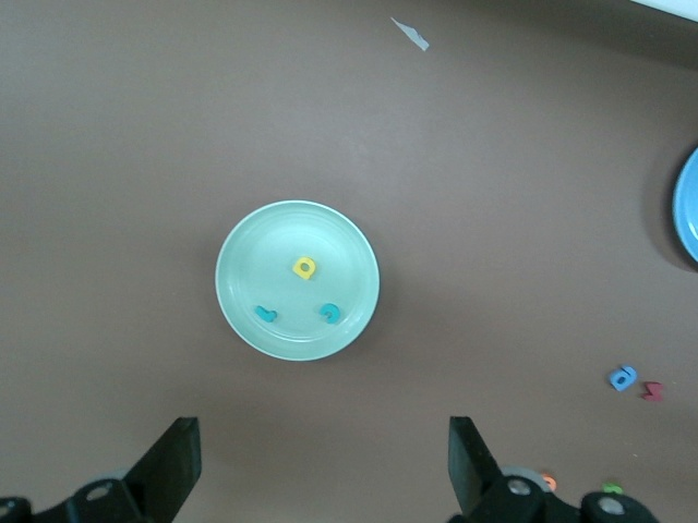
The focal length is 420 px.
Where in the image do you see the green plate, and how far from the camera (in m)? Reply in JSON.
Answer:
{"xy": [296, 281], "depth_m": 0.529}

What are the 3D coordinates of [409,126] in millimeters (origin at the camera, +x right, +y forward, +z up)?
(68, 505, 167)

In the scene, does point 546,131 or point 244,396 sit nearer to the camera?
point 546,131

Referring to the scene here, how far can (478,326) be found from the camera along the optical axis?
1.788 feet

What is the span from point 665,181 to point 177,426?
60.3 cm

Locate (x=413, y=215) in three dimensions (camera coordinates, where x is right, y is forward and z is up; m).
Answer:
(0.076, 0.522, 0.063)

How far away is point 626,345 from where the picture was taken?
55.0 centimetres

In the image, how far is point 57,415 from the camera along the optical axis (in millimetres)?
562

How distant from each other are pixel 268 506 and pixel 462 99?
0.593m

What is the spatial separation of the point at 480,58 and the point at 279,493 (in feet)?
2.030

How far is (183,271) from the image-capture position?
532 mm

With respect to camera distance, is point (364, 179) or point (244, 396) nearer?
point (364, 179)

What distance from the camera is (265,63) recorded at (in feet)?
1.615

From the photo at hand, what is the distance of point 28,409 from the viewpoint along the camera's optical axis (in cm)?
56.0

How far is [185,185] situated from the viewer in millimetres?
515

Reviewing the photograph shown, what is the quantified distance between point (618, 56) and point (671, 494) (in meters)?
0.586

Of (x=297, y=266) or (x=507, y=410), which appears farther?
(x=507, y=410)

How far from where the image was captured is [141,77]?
0.494m
